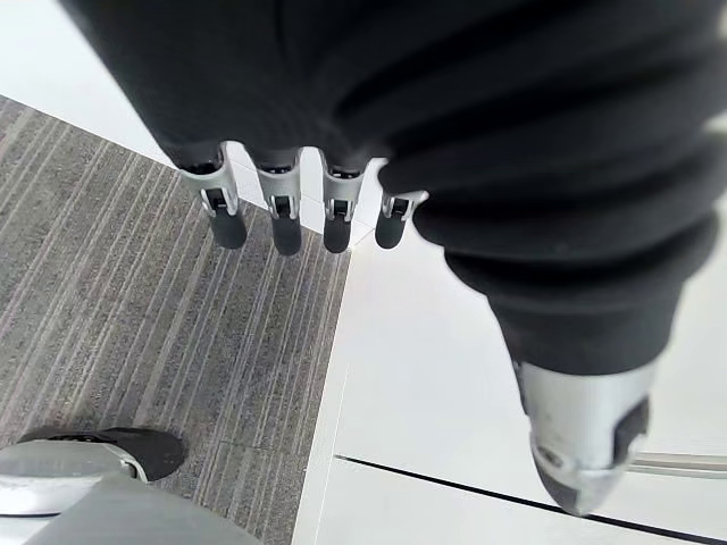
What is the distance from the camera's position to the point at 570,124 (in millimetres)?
47

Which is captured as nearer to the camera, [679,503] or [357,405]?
[679,503]

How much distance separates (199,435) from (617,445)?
596mm

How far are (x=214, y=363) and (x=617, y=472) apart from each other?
0.595 meters

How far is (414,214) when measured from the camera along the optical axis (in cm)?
7.7

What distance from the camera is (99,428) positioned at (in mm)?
484

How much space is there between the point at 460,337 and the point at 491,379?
0.066 m

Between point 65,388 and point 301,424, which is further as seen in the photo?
point 301,424

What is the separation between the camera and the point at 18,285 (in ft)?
1.581

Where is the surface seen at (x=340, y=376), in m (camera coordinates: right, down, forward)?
(-0.060, 0.172, 0.629)

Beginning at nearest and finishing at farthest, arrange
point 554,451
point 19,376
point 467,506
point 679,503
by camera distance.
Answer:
point 554,451, point 679,503, point 467,506, point 19,376

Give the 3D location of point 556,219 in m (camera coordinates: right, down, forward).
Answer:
(0.029, -0.010, 0.055)

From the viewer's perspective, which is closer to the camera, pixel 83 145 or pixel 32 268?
pixel 32 268

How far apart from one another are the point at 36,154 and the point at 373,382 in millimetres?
633

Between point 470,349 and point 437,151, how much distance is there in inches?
12.37

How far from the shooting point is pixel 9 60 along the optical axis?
46.3 cm

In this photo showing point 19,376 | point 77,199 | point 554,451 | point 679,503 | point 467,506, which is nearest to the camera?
point 554,451

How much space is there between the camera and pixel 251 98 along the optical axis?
65 mm

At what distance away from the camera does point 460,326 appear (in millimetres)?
373

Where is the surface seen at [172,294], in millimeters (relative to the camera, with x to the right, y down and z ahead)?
(-335, 21, 577)

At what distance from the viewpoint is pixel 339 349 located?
0.672 meters

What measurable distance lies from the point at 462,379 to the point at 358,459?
0.785 feet

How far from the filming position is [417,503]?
34.8 centimetres
